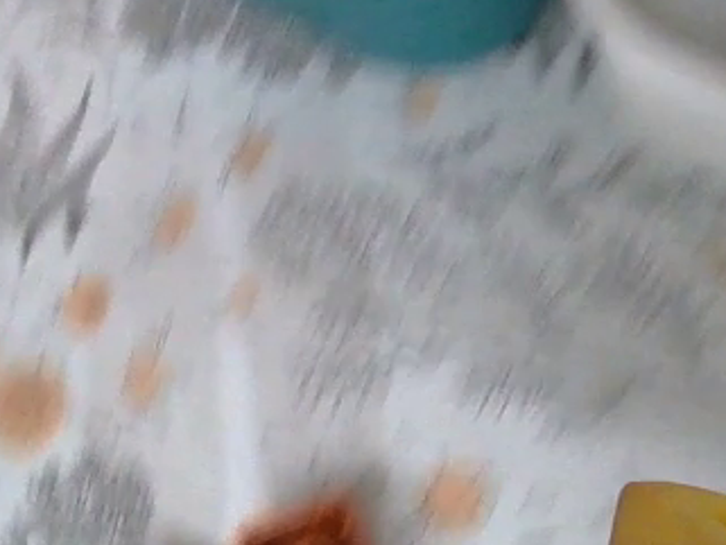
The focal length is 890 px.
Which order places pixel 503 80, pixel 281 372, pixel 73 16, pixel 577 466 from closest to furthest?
pixel 577 466
pixel 281 372
pixel 503 80
pixel 73 16

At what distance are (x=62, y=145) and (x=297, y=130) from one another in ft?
0.32

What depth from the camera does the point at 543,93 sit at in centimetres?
29.8

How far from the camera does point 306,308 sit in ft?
0.94

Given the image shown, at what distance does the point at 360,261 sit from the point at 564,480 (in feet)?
0.29

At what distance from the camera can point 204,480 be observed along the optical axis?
0.884 ft

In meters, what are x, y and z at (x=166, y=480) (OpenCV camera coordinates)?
(-0.061, 0.064, 0.272)

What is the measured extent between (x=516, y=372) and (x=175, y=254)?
12.0 cm

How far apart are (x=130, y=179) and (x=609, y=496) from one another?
190 millimetres

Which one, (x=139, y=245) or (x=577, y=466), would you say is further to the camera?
(x=139, y=245)

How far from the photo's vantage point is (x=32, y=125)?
0.34 m

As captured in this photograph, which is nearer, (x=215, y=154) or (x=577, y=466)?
(x=577, y=466)

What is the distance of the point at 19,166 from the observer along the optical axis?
0.33 metres

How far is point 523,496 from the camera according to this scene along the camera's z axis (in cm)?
25.1

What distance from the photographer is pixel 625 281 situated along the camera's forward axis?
269 mm

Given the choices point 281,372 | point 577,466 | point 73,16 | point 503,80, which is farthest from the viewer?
point 73,16

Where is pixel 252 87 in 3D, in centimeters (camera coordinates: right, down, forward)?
(-4.1, -6.9, 32.4)

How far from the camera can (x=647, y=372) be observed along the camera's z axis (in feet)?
0.85

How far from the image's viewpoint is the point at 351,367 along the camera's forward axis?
0.901ft

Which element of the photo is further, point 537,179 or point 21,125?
point 21,125

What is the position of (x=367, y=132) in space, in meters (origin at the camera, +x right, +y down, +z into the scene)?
(0.001, -0.049, 0.306)

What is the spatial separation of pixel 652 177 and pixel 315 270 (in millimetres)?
108

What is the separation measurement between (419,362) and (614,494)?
2.47 inches
